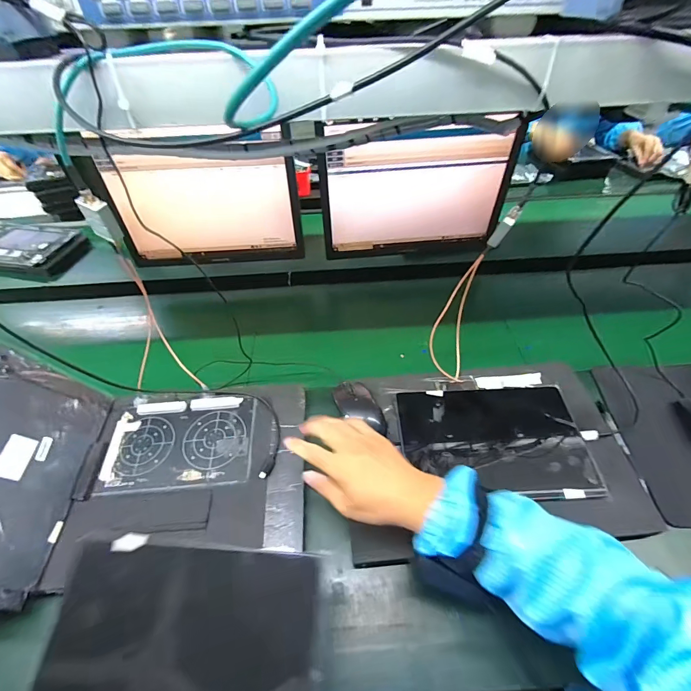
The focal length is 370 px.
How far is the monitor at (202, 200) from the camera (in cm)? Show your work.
Edge pixels: (73, 164), (295, 174)
Physical size ≈ 43.5 cm
Apparent size = √((295 - 73)² + (174 - 164)²) = 222 px
Distance from the camera = focal length · physical size / apparent size = 370 · 43.5 / 222 = 72.5 cm
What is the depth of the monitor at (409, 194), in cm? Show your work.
Edge pixels: (317, 160), (524, 138)
Physical size ≈ 41.9 cm
Apparent size = √((524 - 317)² + (160 - 138)²) = 208 px
Distance from the camera = focal length · physical size / apparent size = 370 · 41.9 / 208 = 74.5 cm
